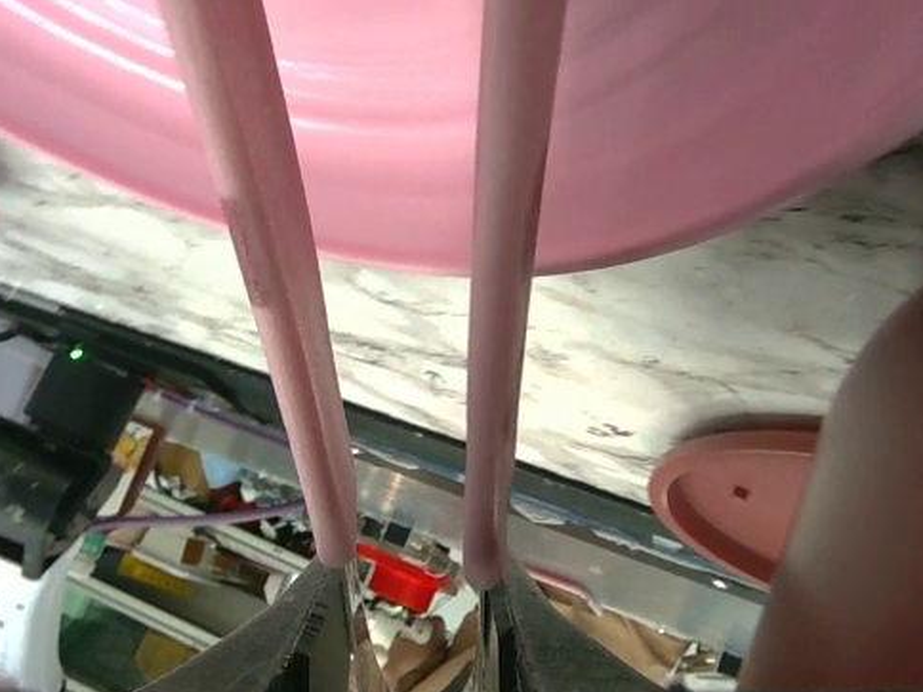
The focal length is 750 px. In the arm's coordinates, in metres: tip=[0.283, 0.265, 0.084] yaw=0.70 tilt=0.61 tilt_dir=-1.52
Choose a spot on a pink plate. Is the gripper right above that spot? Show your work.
Pink plate: at (706, 109)
Going straight down, the gripper lands at: (551, 256)
Gap right in the picture ≈ 0.016 m
Gap up in the picture ≈ 0.078 m
Picture right, in the arm's axes = (cos(yaw), sin(yaw)) = (cos(0.70), sin(0.70)) = (0.765, 0.644)
Picture up, in the arm's axes = (-sin(yaw), cos(yaw)) = (-0.644, 0.765)
Move = gap right × picture right + gap up × picture up = 0.016 × (0.765, 0.644) + 0.078 × (-0.644, 0.765) = (-0.038, 0.070) m
Target = tip + move = (0.283, 0.265) + (-0.038, 0.070) = (0.245, 0.335) m
Length of the move = √((-0.038)² + 0.070²) = 0.080 m
Lined up (within 0.02 m)? 0.080 ≥ 0.02, so no
